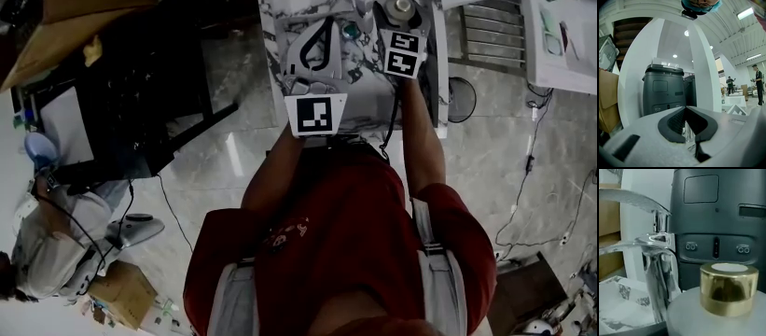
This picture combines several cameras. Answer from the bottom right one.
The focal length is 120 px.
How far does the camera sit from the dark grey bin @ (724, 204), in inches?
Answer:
About 17.1 inches.
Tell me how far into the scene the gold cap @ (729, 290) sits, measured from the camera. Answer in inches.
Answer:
About 1.9 inches.
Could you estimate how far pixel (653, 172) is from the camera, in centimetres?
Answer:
About 65.2 centimetres.
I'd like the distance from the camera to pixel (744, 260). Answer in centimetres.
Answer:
About 42.4 centimetres.
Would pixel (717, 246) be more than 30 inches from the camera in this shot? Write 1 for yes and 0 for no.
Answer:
0
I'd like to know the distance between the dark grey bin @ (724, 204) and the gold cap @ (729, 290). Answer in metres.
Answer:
About 0.461 metres.
